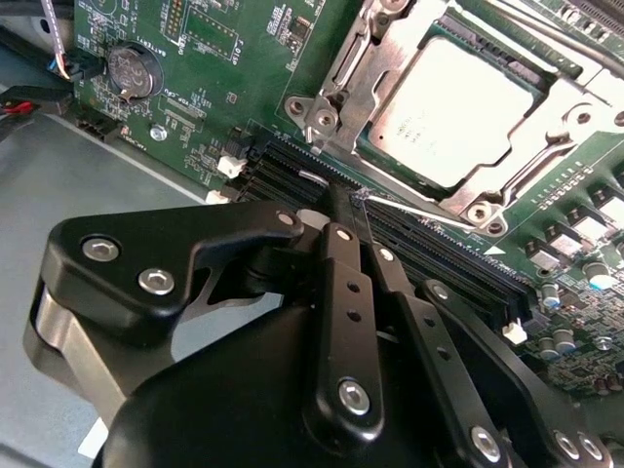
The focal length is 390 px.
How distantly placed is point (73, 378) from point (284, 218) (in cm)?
6.4

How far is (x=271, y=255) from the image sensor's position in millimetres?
107

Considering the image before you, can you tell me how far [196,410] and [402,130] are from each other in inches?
4.39

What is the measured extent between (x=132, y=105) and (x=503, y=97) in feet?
0.496

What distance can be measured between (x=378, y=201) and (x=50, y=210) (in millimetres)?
132

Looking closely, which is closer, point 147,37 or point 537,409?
point 537,409

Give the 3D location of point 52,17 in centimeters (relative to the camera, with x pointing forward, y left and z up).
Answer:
(13.5, 9.1, 7.6)

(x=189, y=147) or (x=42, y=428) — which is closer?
(x=42, y=428)

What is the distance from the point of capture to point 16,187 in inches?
5.95

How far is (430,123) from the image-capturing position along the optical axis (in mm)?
131

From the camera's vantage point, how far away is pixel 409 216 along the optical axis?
166mm

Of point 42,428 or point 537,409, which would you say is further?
point 42,428

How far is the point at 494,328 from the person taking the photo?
176 millimetres

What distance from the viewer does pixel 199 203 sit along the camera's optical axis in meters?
0.187

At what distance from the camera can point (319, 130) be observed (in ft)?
0.483

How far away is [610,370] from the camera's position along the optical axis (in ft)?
0.625

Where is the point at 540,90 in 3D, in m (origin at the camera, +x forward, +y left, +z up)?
(0.119, -0.071, 0.044)

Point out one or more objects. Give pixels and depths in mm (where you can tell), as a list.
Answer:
- green motherboard [244,58]: 145 mm
- cpu cover [547,126]: 122 mm
- thin silvery lever wire [429,212]
